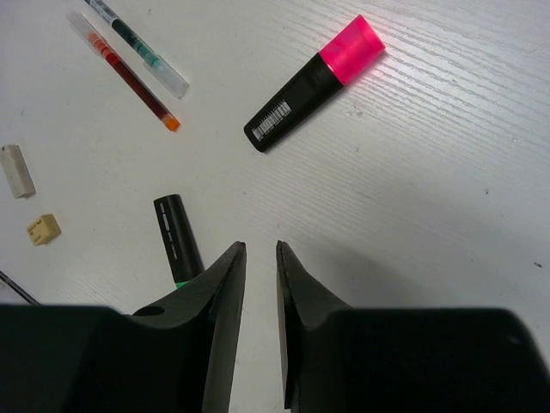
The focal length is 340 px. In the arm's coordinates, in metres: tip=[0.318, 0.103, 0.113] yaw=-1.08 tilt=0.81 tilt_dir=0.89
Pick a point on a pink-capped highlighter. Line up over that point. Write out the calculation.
Pink-capped highlighter: pixel (356, 47)
Going straight down, the gripper lands at: (320, 214)
Offset right in the picture ≈ 0.023 m
Offset up in the picture ≈ 0.105 m
Picture right, in the arm's axes = (cos(yaw), sin(yaw)) = (cos(-1.08), sin(-1.08)) = (0.471, -0.882)
Picture up, in the arm's axes = (-sin(yaw), cos(yaw)) = (0.882, 0.471)
Move = offset right × picture right + offset up × picture up = 0.023 × (0.471, -0.882) + 0.105 × (0.882, 0.471) = (0.103, 0.029) m
Target = tip + move = (0.318, 0.103) + (0.103, 0.029) = (0.421, 0.132) m
Length of the move = √(0.103² + 0.029²) = 0.107 m
Lined up before moving (within 0.02 m)? 0.107 ≥ 0.02, so no
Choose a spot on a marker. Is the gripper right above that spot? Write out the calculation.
Marker: pixel (81, 25)
Going straight down, the gripper lands at: (320, 214)
Offset right in the picture ≈ -0.219 m
Offset up in the picture ≈ 0.154 m
Picture right, in the arm's axes = (cos(yaw), sin(yaw)) = (cos(-1.08), sin(-1.08)) = (0.471, -0.882)
Picture up, in the arm's axes = (-sin(yaw), cos(yaw)) = (0.882, 0.471)
Move = offset right × picture right + offset up × picture up = -0.219 × (0.471, -0.882) + 0.154 × (0.882, 0.471) = (0.033, 0.266) m
Target = tip + move = (0.318, 0.103) + (0.033, 0.266) = (0.351, 0.369) m
Length of the move = √(0.033² + 0.266²) = 0.268 m
Lined up (within 0.02 m)? 0.268 ≥ 0.02, so no
